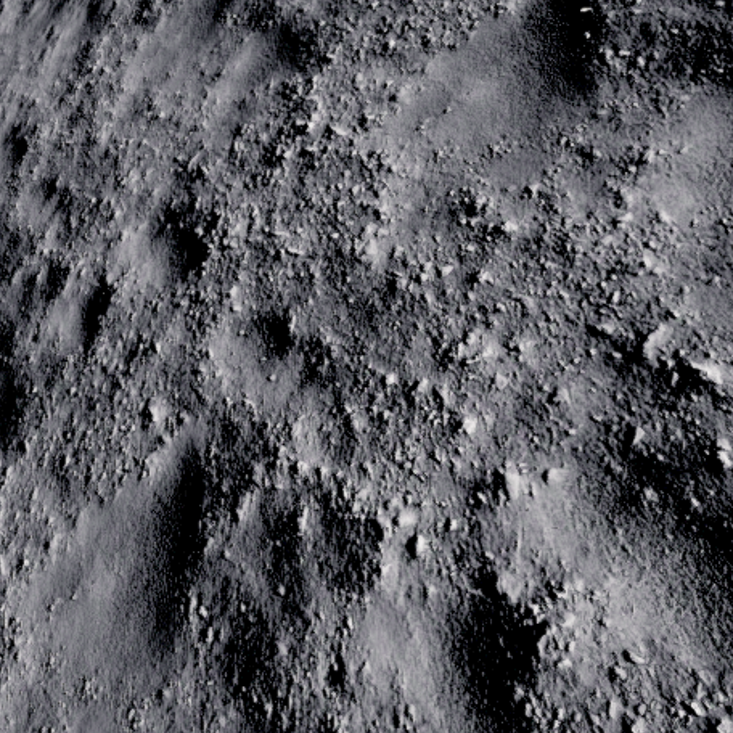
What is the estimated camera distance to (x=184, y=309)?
13.0ft

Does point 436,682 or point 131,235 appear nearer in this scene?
point 436,682

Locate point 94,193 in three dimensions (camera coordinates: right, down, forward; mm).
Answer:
(-2810, -1748, 5326)

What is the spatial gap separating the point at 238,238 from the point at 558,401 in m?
2.71

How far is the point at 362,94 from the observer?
4.23 meters

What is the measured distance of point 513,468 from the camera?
2.47 m

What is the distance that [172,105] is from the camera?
5.43 metres

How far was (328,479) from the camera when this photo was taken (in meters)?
2.82

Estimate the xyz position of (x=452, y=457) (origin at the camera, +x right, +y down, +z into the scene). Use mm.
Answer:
(431, 473, 2609)

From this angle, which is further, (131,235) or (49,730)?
(131,235)

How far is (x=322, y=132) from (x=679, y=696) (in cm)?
414

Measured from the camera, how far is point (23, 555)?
347cm

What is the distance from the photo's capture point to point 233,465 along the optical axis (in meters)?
3.11

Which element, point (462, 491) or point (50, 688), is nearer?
point (462, 491)

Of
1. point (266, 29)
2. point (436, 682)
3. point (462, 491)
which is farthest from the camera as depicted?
point (266, 29)

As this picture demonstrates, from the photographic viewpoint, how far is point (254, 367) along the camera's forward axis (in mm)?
3406

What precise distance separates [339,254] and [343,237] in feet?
0.48

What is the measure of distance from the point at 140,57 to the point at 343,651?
6.74 m

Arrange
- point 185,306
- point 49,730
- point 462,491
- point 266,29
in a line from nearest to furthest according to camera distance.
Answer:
point 462,491, point 49,730, point 185,306, point 266,29

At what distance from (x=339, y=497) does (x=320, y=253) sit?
1.75 meters

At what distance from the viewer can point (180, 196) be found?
4.64 meters

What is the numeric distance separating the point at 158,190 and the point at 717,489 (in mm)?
4812

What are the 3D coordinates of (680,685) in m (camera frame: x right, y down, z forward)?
(1.16, 1.19, 1.86)
